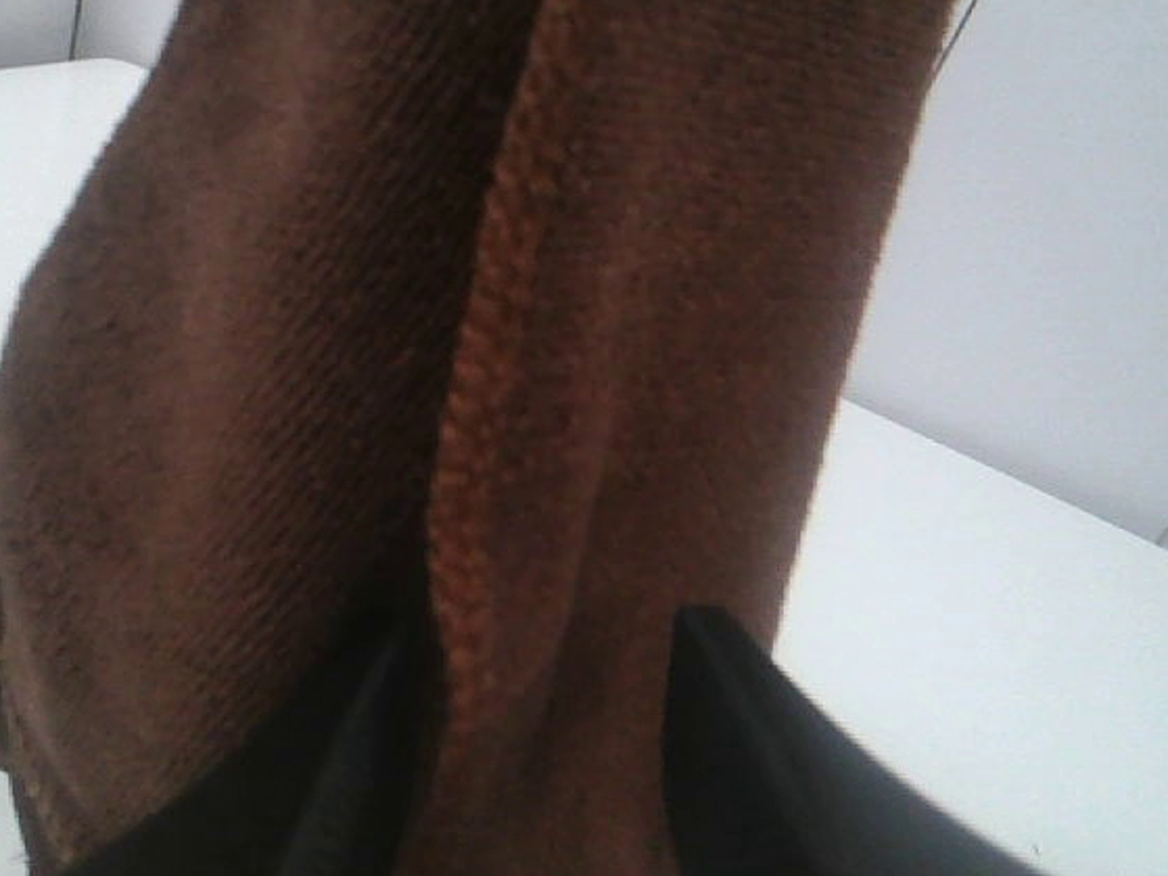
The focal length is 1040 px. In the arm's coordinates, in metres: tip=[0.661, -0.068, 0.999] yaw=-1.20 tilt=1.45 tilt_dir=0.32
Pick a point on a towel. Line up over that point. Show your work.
Towel: at (502, 364)
Going straight down, the gripper lands at: (543, 683)
Offset right in the picture ≈ -0.020 m
Offset up in the picture ≈ -0.006 m, ignoring height (the point only appears above the landing spot because of the viewpoint)
Picture right, in the arm's axes = (cos(yaw), sin(yaw)) = (cos(-1.20), sin(-1.20)) = (0.362, -0.932)
Picture up, in the arm's axes = (-sin(yaw), cos(yaw)) = (0.932, 0.362)
Move = offset right · picture right + offset up · picture up = -0.020 · (0.362, -0.932) + (-0.006) · (0.932, 0.362) = (-0.013, 0.016) m
Target = tip + move = (0.661, -0.068) + (-0.013, 0.016) = (0.648, -0.052) m
Length of the move = √((-0.013)² + 0.016²) = 0.021 m
Lined up before the move (within 0.02 m)? 0.021 ≥ 0.02, so no
